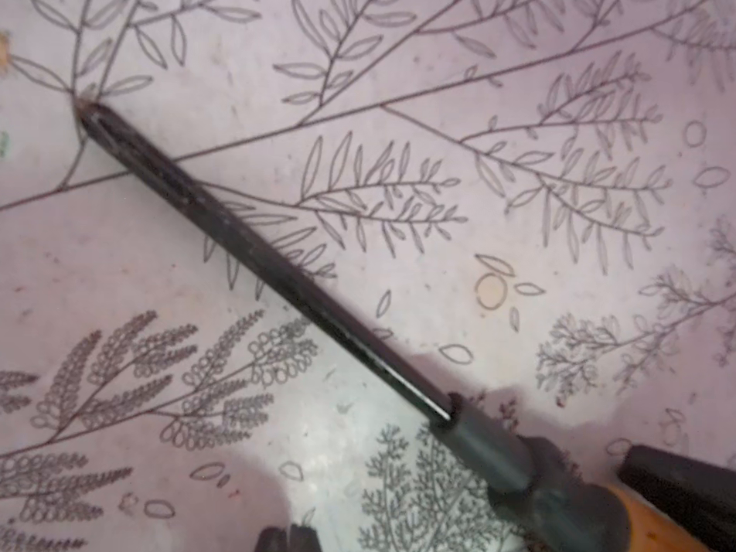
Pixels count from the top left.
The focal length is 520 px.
[INFO] spatial distance the surface at (x=2, y=332) to the surface at (x=592, y=24): 126 mm
[INFO] spatial distance the surface at (x=693, y=59) to the surface at (x=150, y=475): 143 mm
[INFO] spatial distance the surface at (x=226, y=13) to the surface at (x=635, y=488): 131 mm
[INFO] less depth (the surface at (x=226, y=13) vs the surface at (x=592, y=24)): The surface at (x=226, y=13)
[INFO] camera range to the surface at (x=693, y=59): 129 mm
[INFO] far object the surface at (x=150, y=475) vs the surface at (x=635, y=488): The surface at (x=635, y=488)
[INFO] the surface at (x=221, y=301) depth from viewpoint: 90 mm
[INFO] the surface at (x=2, y=332) observed depth: 75 mm
